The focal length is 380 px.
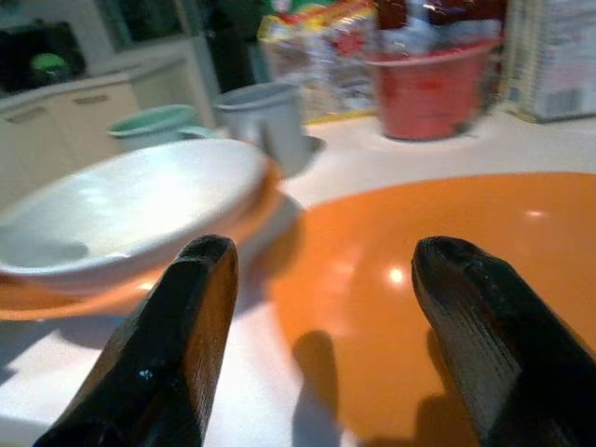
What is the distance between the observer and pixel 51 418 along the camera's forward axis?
0.620ft

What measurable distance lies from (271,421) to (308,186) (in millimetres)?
225

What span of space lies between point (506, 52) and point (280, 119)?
0.827 feet

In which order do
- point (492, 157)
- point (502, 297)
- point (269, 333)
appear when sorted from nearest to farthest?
point (502, 297) < point (269, 333) < point (492, 157)

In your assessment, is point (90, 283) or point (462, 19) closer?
point (90, 283)

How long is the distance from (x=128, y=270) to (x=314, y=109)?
38.7 cm

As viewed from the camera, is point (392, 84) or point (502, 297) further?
point (392, 84)

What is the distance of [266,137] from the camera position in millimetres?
343

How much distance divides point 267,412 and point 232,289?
0.298ft

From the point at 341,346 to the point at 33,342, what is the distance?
19.7 centimetres

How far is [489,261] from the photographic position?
0.252ft

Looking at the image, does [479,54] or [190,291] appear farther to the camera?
[479,54]

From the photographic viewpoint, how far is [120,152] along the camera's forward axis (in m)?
0.340

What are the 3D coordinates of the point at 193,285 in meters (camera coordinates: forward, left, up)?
(0.072, 0.020, -0.013)

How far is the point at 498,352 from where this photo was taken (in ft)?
0.208

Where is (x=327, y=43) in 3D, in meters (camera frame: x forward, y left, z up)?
(0.454, -0.037, 0.212)

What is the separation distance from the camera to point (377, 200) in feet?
0.898

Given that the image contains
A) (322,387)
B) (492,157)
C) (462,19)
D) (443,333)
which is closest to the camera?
(443,333)

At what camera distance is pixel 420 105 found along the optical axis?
1.204ft

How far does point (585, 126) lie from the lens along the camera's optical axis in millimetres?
343

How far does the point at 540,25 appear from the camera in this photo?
32.6 centimetres

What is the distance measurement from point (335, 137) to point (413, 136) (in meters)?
0.097

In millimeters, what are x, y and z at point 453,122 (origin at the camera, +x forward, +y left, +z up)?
(372, -155, 96)
